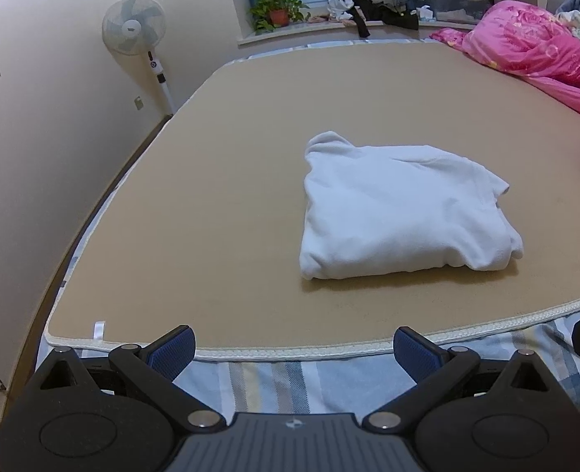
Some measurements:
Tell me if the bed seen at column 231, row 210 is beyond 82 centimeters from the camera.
No.
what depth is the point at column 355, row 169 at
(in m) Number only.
0.474
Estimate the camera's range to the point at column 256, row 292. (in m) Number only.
0.423
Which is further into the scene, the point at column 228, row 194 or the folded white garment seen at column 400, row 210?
point at column 228, row 194
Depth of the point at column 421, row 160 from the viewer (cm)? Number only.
46.5
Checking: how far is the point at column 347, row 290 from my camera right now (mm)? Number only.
394
